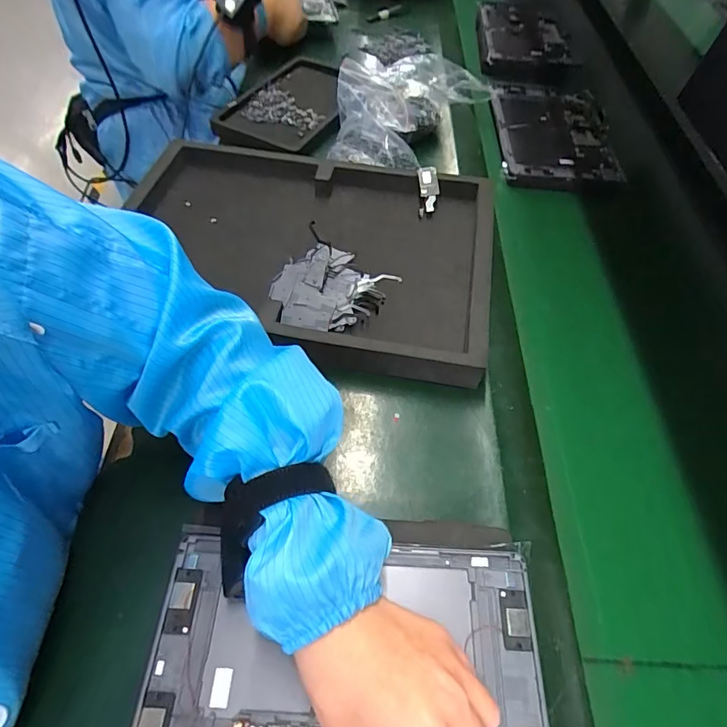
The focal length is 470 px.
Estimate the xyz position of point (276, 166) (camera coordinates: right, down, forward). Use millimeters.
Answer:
(-113, -255, 605)

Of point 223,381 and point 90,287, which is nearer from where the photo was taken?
point 90,287

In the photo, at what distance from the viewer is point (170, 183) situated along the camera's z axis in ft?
1.98

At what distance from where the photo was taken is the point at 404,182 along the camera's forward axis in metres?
0.59

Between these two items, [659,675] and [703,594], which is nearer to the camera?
[659,675]

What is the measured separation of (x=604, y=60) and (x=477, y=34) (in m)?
0.24

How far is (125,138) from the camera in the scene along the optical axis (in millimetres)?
902

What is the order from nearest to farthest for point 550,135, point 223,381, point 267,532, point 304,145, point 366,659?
point 366,659 < point 267,532 < point 223,381 < point 304,145 < point 550,135

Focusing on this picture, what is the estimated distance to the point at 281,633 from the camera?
0.24m

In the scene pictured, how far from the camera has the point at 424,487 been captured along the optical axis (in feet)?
1.33

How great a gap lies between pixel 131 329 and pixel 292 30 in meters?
0.77

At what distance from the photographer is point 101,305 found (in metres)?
0.26

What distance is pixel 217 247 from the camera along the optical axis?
1.817ft

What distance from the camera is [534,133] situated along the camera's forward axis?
729 millimetres

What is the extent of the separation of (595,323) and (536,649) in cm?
36.1

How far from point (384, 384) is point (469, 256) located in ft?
0.62

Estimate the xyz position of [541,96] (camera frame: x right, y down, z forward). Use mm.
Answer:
(310, -465, 815)

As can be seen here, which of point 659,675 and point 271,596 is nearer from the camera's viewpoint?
point 271,596

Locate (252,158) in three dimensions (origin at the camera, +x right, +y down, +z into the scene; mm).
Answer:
(-144, -266, 607)

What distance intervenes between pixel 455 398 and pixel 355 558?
238 mm

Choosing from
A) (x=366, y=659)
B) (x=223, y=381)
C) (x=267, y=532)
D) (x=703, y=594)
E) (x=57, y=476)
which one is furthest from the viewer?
(x=703, y=594)

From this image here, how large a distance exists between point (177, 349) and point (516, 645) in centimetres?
29.7

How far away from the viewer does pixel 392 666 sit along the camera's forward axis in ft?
0.78
